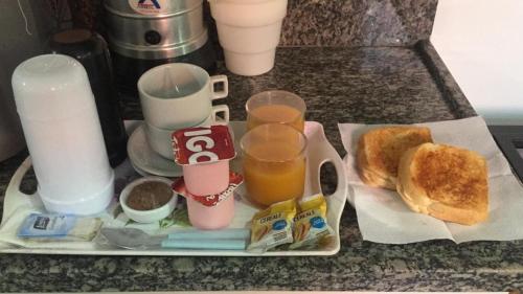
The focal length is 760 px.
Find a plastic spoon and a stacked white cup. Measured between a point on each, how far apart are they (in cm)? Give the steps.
Plastic spoon: pixel (178, 239), depth ≈ 89.2 cm
Stacked white cup: pixel (179, 102), depth ≈ 92.0 cm
Gap in the image plane ≈ 16.1 cm
Depth gap = 92.0 − 89.2 = 2.8 cm
Straight-line distance = √(gap in the image plane² + depth gap²) = √(16.1² + 2.8²) = 16.3 cm
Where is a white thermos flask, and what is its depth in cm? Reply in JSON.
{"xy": [63, 134], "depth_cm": 86.0}
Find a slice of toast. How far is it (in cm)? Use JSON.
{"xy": [445, 183], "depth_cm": 95.1}
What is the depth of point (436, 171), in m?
0.960
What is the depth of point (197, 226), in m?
0.912
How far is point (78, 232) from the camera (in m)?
0.896
